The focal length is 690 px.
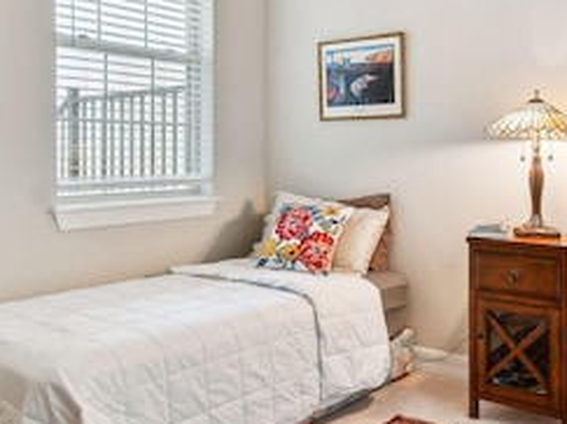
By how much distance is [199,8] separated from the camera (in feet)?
12.5

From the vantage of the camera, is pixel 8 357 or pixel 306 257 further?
pixel 306 257

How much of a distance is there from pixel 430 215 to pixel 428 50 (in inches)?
33.7

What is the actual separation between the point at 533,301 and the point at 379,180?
1.21 m

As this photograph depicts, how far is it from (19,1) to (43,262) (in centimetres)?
113

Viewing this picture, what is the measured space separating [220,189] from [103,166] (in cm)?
75

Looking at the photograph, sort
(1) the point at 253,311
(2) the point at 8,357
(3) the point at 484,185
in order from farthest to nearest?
(3) the point at 484,185, (1) the point at 253,311, (2) the point at 8,357

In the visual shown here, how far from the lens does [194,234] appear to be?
12.5 ft

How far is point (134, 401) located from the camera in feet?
7.29

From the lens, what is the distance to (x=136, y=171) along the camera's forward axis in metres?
3.59

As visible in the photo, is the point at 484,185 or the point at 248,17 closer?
the point at 484,185

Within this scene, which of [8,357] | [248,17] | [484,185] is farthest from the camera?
[248,17]

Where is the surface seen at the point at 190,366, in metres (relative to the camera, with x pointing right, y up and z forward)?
(-0.30, -0.51, 2.39)

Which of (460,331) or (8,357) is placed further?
(460,331)

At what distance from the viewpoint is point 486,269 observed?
9.31ft

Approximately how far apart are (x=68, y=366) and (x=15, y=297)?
1.09m

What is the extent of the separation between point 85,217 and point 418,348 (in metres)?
1.78

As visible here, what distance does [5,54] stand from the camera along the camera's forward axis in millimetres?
2967

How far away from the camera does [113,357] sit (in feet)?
7.27

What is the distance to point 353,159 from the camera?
379 cm

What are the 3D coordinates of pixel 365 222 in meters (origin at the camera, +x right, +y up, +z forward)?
(0.42, -0.05, 3.43)

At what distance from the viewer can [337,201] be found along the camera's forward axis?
12.5 feet

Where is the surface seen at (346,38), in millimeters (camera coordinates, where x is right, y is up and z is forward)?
(362, 977, 3749)
